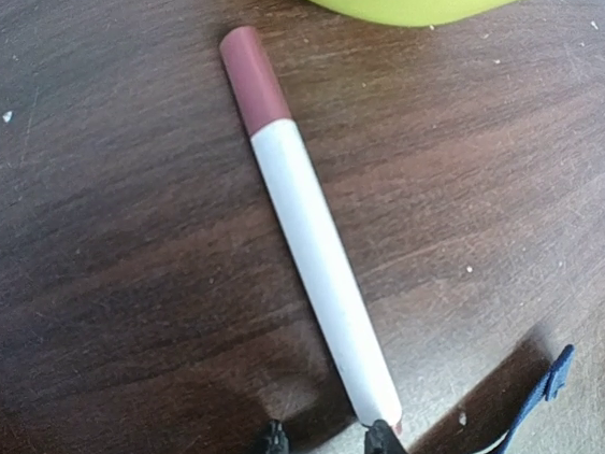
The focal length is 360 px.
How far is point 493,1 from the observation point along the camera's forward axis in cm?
7.0

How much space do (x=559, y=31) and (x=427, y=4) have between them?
12.3 cm

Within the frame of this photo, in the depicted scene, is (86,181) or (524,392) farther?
(524,392)

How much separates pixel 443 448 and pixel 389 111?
0.378 feet

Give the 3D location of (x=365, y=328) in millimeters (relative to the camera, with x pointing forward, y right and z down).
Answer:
(93, 17, 27)

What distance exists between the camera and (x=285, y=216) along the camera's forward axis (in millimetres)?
92

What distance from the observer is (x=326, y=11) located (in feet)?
0.34

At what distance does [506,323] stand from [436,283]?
0.04 meters

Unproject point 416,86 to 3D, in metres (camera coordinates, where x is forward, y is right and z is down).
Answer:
(0.110, 0.037, -0.047)

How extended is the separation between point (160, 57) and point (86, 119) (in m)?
0.03

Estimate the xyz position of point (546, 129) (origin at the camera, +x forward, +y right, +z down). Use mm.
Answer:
(123, 100, -42)

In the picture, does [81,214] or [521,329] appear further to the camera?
[521,329]

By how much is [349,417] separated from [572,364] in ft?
0.35

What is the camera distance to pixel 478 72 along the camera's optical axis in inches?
4.59

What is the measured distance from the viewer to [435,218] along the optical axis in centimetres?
10.7

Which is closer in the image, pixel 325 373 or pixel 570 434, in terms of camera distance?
pixel 325 373

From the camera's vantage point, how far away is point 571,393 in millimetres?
118

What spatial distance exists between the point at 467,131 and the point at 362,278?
6.3 centimetres

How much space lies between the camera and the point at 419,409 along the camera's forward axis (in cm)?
10.2

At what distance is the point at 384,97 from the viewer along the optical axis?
4.20 inches

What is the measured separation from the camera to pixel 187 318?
0.09 metres
